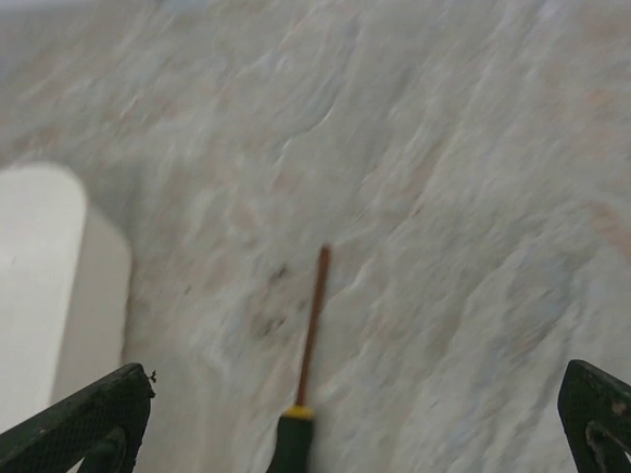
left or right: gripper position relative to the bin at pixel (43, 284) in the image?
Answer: right
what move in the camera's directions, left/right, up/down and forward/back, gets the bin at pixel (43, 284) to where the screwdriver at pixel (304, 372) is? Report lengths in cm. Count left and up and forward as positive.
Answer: (-18.0, -4.1, -5.1)
